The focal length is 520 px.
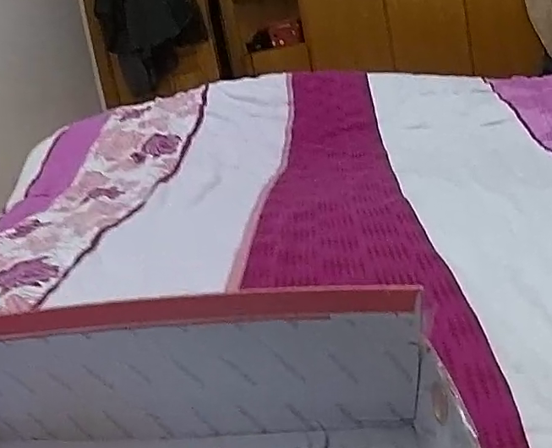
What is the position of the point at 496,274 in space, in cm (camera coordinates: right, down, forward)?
(17.6, 3.4, 38.7)

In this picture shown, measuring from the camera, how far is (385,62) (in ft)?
7.988

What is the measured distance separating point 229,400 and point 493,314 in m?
0.194

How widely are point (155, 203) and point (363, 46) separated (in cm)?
195.8

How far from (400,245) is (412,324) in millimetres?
259

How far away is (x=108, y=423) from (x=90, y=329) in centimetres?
6.4

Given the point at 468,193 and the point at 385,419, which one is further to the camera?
the point at 468,193

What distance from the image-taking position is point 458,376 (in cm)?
27.5

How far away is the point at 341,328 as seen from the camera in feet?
0.748

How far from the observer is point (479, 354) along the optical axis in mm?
290

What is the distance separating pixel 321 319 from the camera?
0.227 metres

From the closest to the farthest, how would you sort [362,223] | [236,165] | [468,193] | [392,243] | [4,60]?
[392,243], [362,223], [468,193], [236,165], [4,60]

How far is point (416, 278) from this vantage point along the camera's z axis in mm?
404

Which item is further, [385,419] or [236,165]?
[236,165]

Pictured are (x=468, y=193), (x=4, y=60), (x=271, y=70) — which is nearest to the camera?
(x=468, y=193)

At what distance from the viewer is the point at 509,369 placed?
27.1cm

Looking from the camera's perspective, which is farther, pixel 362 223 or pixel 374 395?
pixel 362 223

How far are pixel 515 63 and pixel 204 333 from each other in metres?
2.560

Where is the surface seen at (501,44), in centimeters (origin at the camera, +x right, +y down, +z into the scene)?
(109.0, -93.7, 229.8)

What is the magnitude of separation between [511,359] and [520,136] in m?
0.702

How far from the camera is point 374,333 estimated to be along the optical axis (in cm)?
22.6

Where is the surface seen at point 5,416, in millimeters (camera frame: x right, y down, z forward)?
(-167, 110, 270)

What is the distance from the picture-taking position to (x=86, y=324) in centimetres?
24.2
